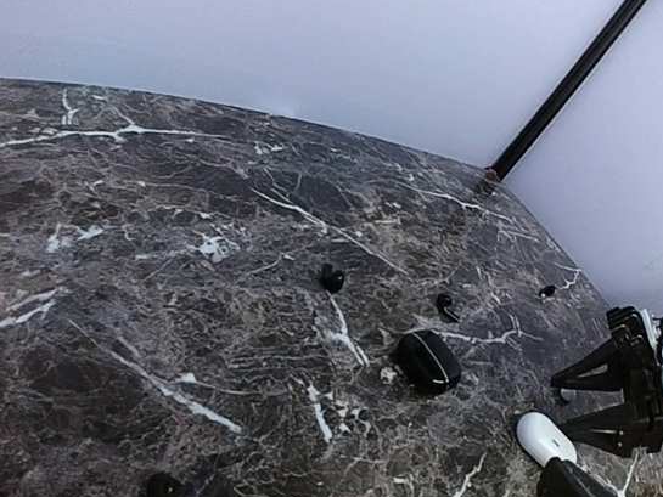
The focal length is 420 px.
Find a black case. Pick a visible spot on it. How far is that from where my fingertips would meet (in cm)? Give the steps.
Where the fingertips would meet: pixel (389, 492), depth ≈ 9.2 cm
Black case: pixel (428, 361), depth ≈ 29.9 cm
Forward = object depth - fingertip depth = 29.9 - 9.2 = 20.7 cm
Right of the fingertips ≈ 3.3 cm
Down from the fingertips ≈ 1.1 cm
Total distance = √(forward² + right² + down²) = √(20.7² + 3.3² + 1.1²) = 21.0 cm
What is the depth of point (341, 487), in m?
0.216
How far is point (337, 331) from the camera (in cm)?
30.4
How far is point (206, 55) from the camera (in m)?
0.418
